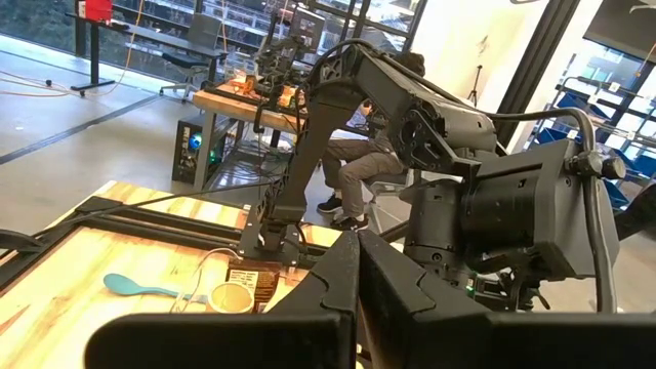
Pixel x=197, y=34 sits 364.2 centimeters from the camera.
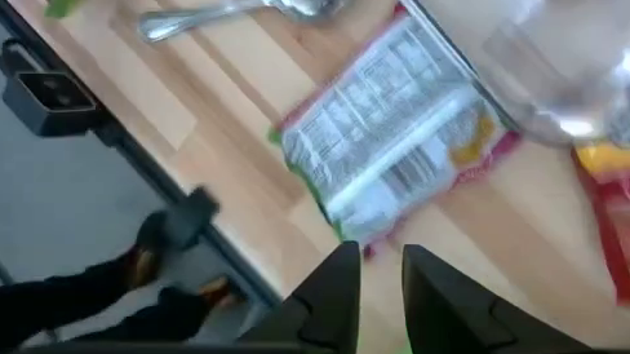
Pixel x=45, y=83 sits 33.2 centimeters from the camera.
